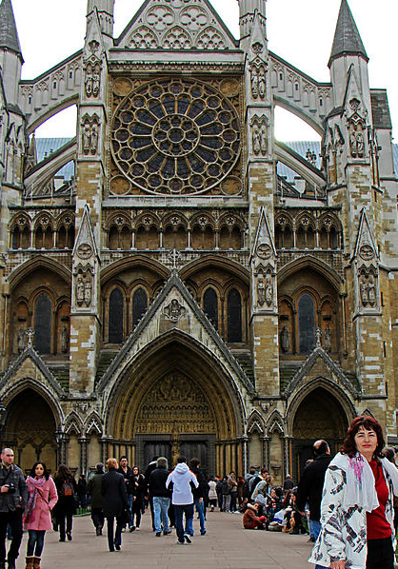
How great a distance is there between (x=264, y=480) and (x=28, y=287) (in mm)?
14660

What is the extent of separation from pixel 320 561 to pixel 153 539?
1192cm

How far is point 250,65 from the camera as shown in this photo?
32.3m

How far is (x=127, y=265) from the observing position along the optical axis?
30896mm

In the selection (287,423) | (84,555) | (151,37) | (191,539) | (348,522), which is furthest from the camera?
(151,37)

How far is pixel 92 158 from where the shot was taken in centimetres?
3093

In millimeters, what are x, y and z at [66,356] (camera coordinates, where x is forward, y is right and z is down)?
(30660, -5188, 2818)

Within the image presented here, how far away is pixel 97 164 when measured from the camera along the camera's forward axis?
3095cm

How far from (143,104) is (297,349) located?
12.2m

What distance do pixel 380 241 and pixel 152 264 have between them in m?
9.36

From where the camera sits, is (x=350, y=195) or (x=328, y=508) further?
(x=350, y=195)

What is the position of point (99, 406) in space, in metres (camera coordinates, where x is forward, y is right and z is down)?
(27.93, -3.56, 4.38)

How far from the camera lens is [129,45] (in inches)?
1360

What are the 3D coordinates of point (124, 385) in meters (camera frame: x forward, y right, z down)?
(28.76, -2.75, 3.74)

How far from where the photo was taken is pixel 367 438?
16.9ft

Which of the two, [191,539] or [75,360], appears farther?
[75,360]

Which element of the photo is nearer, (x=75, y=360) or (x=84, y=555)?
(x=84, y=555)

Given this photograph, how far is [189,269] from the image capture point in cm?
3080

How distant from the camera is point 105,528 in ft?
64.6

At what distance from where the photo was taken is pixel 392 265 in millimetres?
32909

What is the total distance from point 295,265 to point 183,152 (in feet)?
22.4

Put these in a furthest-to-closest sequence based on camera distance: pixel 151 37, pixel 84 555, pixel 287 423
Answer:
pixel 151 37
pixel 287 423
pixel 84 555

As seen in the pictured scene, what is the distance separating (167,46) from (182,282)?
1110 centimetres
